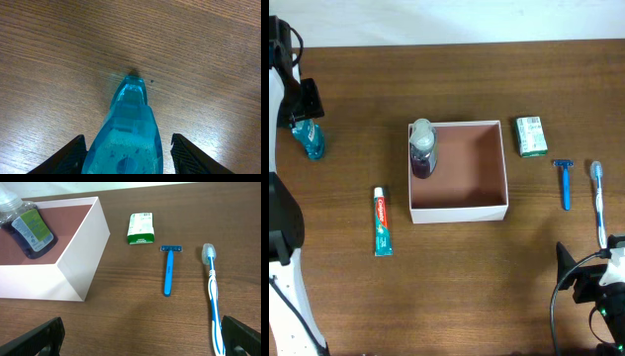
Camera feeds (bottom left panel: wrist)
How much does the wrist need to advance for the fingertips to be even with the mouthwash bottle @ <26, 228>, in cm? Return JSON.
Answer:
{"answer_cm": 24.3}
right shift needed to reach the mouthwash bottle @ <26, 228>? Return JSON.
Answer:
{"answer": false}
